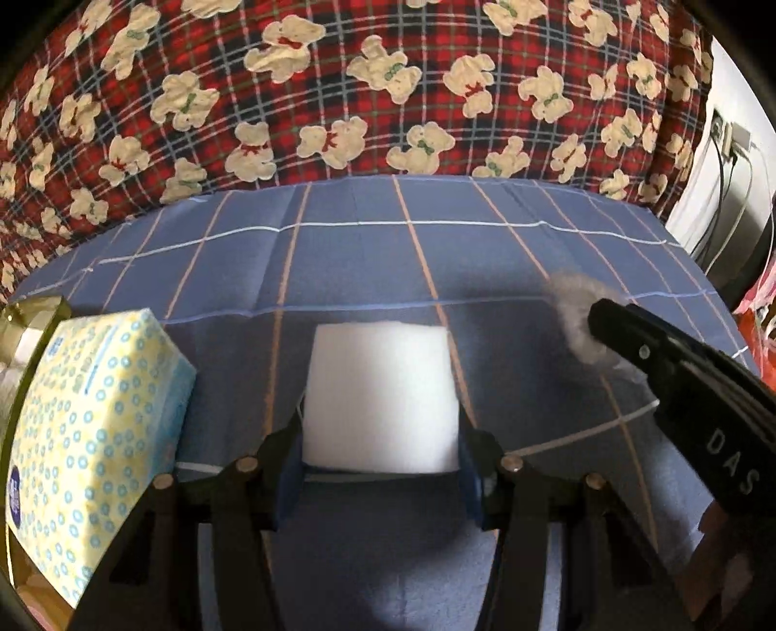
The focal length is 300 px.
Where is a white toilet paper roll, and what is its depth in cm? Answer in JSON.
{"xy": [381, 396], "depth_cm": 10.1}
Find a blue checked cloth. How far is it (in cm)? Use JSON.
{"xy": [388, 253], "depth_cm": 20.0}
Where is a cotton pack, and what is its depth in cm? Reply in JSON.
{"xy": [577, 316], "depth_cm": 11.2}
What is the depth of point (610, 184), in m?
0.301
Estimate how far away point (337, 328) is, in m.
0.116
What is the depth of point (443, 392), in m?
0.101
